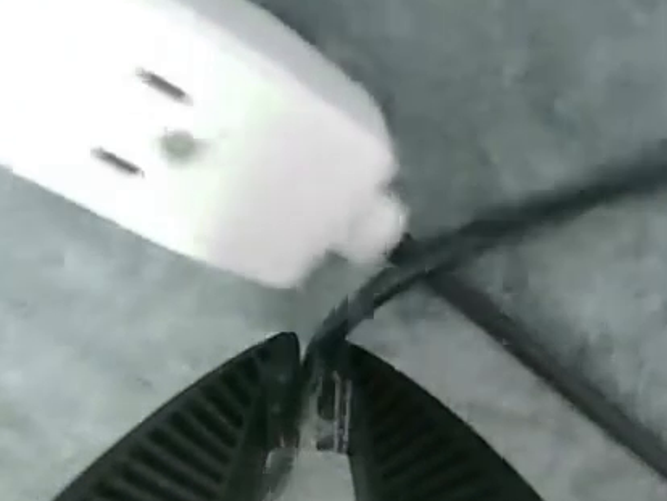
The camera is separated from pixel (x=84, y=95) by 8.5 centimetres.
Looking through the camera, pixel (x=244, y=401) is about 10.9 centimetres away.
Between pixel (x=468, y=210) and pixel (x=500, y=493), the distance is 4.3 centimetres.
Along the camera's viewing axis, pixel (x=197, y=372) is 13.3 centimetres out.
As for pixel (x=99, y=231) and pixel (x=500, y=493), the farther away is pixel (x=99, y=231).
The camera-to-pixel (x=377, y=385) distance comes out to 11.4 centimetres.
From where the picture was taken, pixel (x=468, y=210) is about 11.3 centimetres away.
